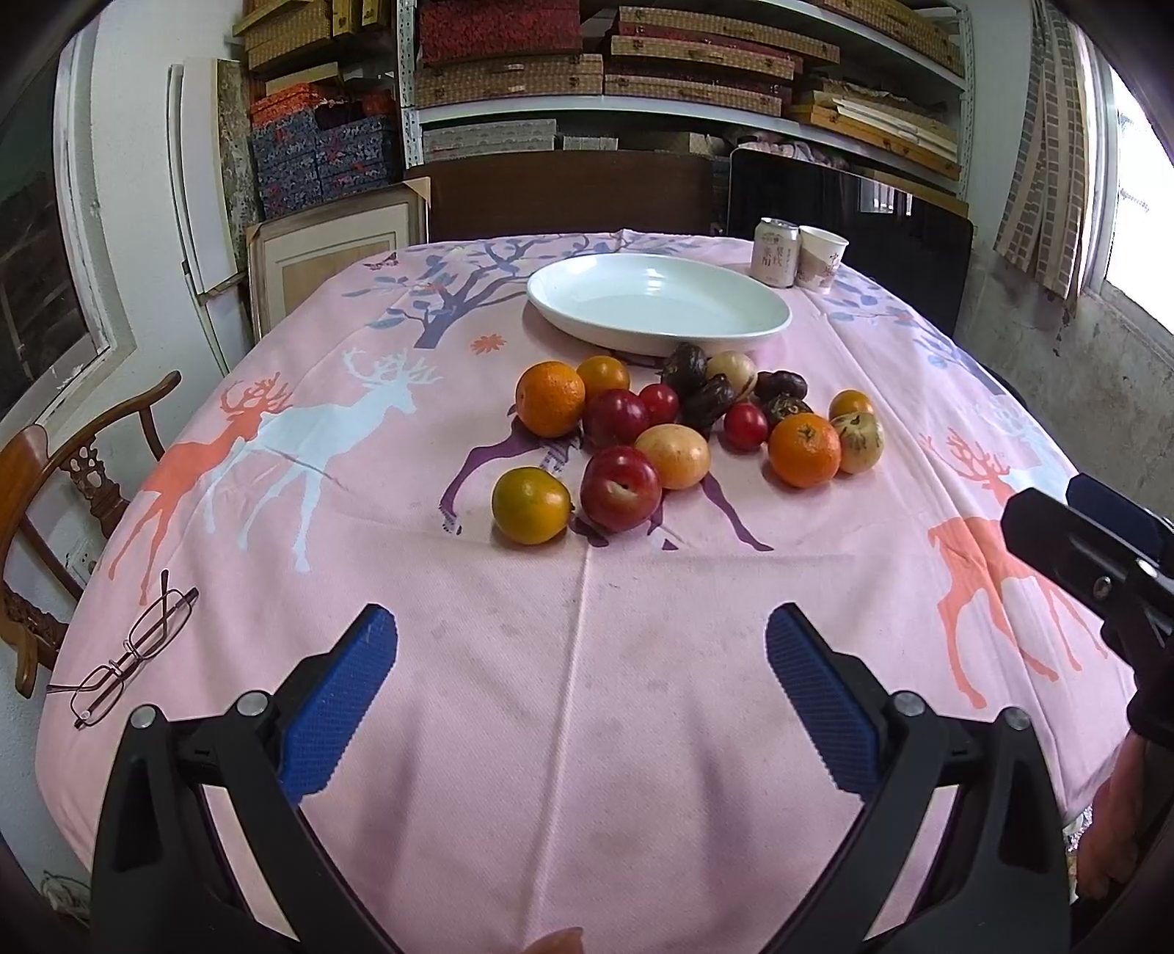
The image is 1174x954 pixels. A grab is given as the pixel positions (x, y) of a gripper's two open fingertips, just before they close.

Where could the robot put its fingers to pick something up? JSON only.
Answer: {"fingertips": [[467, 567], [550, 467]]}

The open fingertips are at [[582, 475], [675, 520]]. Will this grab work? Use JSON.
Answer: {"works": true}

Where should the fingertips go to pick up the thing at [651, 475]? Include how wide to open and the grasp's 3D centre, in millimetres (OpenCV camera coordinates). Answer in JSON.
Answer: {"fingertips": [[570, 472], [685, 526]], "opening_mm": 70, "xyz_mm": [23, 8, 231]}

